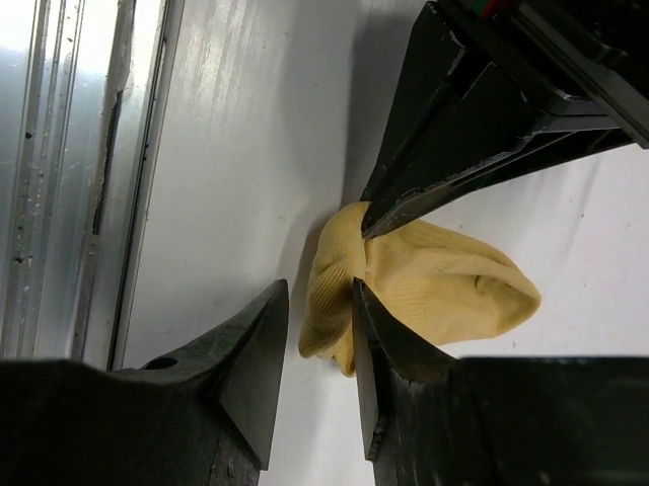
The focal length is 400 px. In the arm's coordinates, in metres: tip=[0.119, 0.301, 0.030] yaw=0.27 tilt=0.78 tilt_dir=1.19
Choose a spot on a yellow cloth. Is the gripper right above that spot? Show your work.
Yellow cloth: pixel (447, 284)
Spot straight below the gripper: (318, 290)
Offset right in the image ≈ 0.076 m
Offset up in the image ≈ -0.016 m
Image right, in the arm's axes = (cos(yaw), sin(yaw)) = (cos(0.27), sin(0.27)) = (0.964, 0.267)
Image up, in the arm's axes = (-sin(yaw), cos(yaw)) = (-0.267, 0.964)
Move = offset right * image right + offset up * image up = 0.076 * (0.964, 0.267) + (-0.016) * (-0.267, 0.964) = (0.078, 0.005) m
New position = tip + move = (0.119, 0.301) + (0.078, 0.005) = (0.197, 0.306) m
Distance to move = sqrt(0.078^2 + 0.005^2) = 0.078 m
Lined up (within 0.02 m)? 0.078 >= 0.02, so no
